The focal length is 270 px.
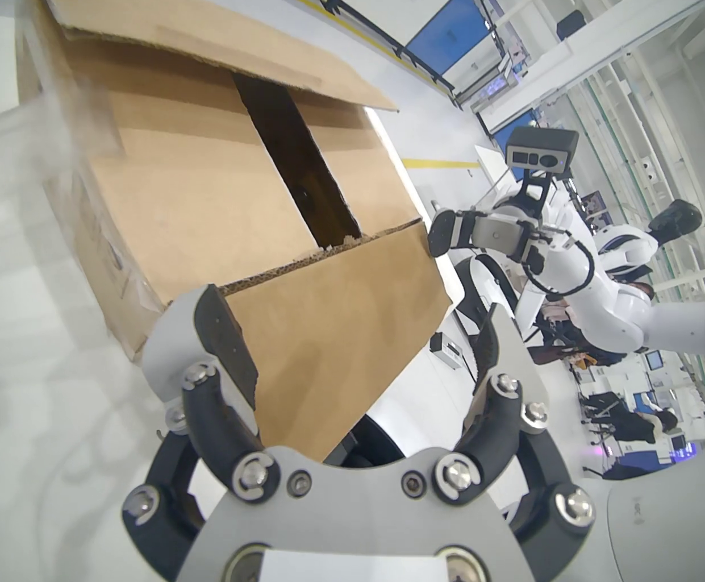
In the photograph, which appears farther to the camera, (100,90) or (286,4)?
(286,4)

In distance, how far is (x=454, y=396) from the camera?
5.386 ft

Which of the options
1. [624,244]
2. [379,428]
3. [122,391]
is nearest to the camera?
[122,391]

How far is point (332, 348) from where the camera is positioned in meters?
0.190

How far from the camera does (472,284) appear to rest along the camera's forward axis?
184.7 cm

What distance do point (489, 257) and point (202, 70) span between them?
218.5 cm

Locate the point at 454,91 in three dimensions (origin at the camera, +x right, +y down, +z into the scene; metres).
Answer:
(1.784, -3.500, 4.603)

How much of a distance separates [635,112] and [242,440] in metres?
7.498

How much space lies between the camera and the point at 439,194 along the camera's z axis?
8.954 ft

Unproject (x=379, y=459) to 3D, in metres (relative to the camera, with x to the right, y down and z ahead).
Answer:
(0.076, 0.479, 0.756)

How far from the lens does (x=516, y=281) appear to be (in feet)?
6.750

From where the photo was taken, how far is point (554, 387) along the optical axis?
11.209 feet

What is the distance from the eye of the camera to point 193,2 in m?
0.194

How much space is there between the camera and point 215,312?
100 millimetres

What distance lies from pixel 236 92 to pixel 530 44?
23.209 ft

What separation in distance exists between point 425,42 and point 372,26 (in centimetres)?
90.1

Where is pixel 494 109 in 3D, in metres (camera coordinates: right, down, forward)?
(2.774, -3.567, 5.114)

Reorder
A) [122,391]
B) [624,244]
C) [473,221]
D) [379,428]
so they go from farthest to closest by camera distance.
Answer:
[624,244], [379,428], [473,221], [122,391]

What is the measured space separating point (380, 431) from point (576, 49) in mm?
6603

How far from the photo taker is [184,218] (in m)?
0.145

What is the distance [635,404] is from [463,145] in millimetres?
4949

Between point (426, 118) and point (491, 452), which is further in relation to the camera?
point (426, 118)

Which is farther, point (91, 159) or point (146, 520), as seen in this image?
point (91, 159)
